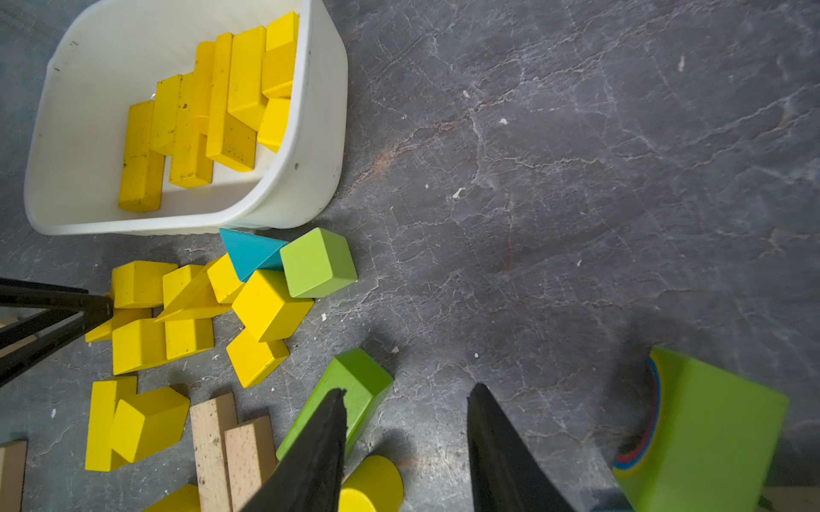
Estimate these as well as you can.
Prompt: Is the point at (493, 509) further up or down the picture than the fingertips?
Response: down

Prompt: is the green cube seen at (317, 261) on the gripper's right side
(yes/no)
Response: no

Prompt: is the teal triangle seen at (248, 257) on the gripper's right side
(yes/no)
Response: no

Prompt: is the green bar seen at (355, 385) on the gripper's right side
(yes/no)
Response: no

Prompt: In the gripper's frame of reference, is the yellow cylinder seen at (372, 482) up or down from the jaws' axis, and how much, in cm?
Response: 7.5 centimetres down

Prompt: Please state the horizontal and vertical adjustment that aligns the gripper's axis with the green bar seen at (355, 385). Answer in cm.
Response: 2.5 centimetres left and 3.6 centimetres down

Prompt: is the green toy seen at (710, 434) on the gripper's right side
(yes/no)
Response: yes

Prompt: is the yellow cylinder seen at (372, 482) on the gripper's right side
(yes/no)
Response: no

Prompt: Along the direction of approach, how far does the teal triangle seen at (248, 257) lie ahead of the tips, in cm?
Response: 9.5 centimetres

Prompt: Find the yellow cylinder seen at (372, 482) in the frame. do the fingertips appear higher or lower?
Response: higher

